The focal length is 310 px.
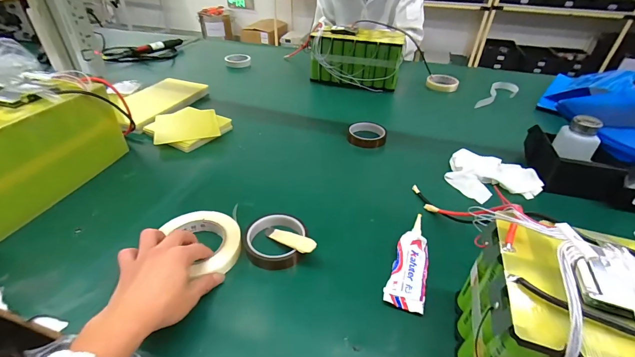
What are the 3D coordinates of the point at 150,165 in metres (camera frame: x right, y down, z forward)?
(-0.327, -0.025, 0.605)

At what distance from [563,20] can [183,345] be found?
2.62 meters

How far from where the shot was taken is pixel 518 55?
2200 mm

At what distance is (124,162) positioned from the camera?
24.12 inches

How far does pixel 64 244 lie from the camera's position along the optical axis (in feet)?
1.47

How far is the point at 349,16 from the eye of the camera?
1187 millimetres

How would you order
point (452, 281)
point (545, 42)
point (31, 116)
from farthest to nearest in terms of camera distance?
point (545, 42) → point (31, 116) → point (452, 281)

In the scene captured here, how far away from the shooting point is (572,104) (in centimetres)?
58.8

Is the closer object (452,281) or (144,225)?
(452,281)

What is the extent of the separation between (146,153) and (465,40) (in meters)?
2.46

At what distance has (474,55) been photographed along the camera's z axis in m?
2.28

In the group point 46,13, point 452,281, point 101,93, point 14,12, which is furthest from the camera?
point 14,12

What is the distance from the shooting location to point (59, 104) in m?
0.49

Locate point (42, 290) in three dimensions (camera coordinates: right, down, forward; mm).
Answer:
(-344, 140, 386)

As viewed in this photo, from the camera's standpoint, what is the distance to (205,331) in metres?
0.35

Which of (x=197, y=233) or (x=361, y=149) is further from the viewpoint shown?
(x=361, y=149)

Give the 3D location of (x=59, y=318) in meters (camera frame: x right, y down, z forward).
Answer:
(-0.302, 0.164, 0.361)

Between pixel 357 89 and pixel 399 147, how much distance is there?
34.9cm

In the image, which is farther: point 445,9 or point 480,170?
point 445,9

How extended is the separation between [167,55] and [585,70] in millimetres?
2542

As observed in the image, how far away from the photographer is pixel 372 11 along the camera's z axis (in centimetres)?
115.3

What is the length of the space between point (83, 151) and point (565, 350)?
2.246 ft

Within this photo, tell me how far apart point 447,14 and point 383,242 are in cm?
248.9
